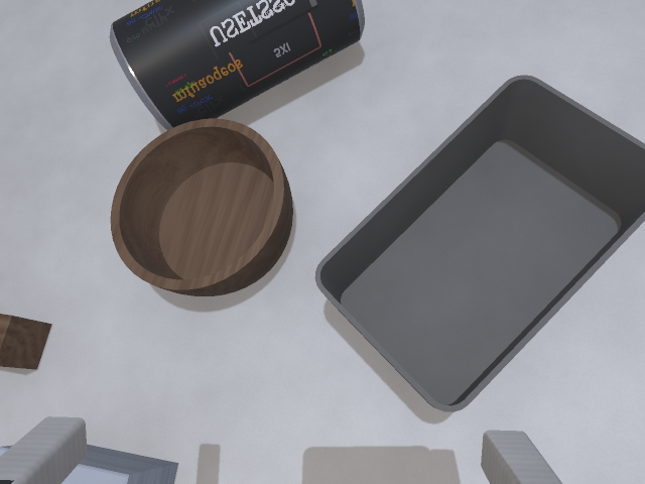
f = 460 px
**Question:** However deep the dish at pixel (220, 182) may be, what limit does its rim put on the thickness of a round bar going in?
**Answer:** 0.079 m

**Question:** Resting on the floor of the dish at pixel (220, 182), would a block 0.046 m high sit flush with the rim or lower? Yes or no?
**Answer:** no

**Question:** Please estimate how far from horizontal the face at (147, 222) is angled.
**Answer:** 79°

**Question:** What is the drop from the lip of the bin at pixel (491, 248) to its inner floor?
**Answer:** 0.047 m

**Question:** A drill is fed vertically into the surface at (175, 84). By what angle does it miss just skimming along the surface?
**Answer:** 30°

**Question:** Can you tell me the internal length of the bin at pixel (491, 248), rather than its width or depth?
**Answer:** 0.121 m

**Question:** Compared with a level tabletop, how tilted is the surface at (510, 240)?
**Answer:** 0°

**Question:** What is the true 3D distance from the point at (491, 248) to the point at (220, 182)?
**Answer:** 0.146 m

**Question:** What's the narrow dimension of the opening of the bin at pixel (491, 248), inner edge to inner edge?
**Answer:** 0.070 m

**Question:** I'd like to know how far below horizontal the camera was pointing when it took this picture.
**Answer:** 67°

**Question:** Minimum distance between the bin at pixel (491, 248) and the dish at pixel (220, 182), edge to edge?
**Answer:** 0.031 m

